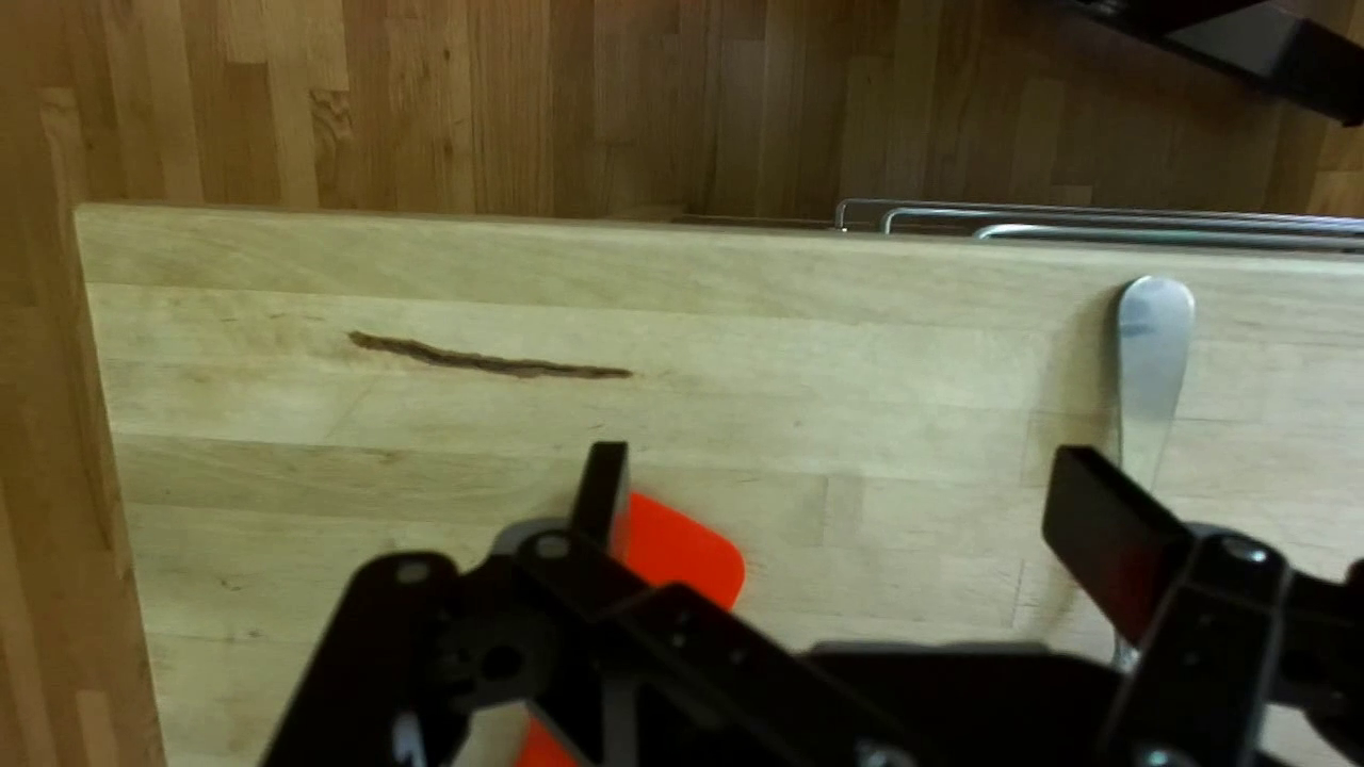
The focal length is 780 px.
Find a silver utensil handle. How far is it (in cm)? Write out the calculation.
Pixel: (1153, 330)
Opposite edges: (1119, 381), (1181, 384)
Size in pixels = √((1181 - 1119)² + (384 - 381)²) = 62 px
Physical size ≈ 1.7 cm
Depth = focal length × physical size / size in pixels = 780 × 1.7 / 62 = 21.4 cm
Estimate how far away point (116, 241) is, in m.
0.224
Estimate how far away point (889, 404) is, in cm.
22.4
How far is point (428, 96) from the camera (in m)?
1.084
